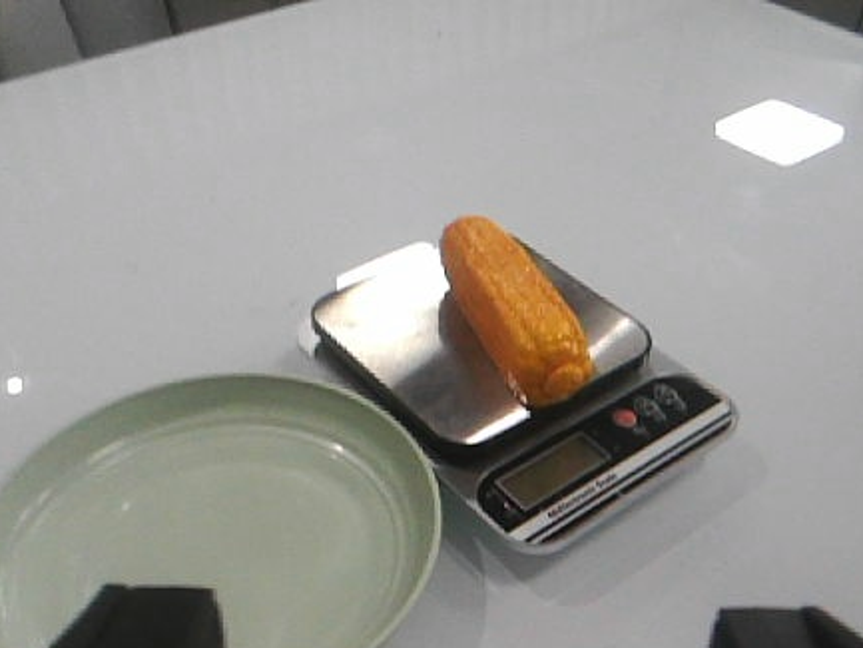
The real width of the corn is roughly 44 mm.
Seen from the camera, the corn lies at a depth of 445 mm.
